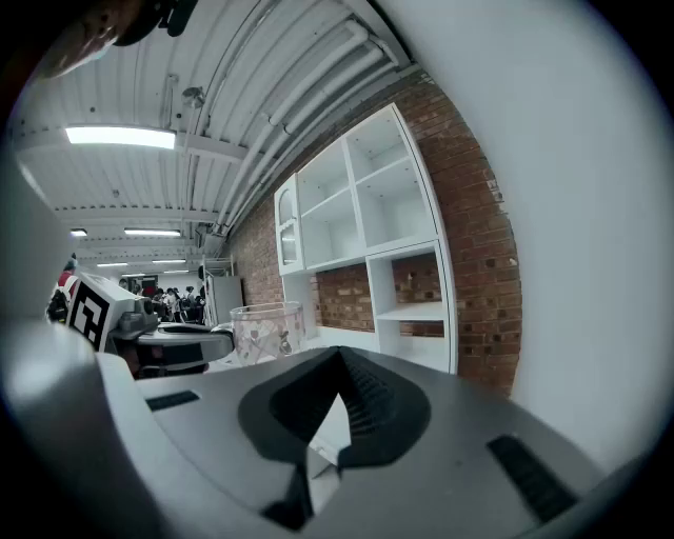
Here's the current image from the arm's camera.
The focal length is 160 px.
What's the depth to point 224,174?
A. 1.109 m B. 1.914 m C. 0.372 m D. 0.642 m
B.
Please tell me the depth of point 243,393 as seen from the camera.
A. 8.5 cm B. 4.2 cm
B.
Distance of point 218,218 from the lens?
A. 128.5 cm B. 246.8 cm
B.
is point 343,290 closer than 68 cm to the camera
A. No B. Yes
A.
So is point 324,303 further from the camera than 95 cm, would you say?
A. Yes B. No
A.
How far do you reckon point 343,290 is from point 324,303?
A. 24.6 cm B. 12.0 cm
A.
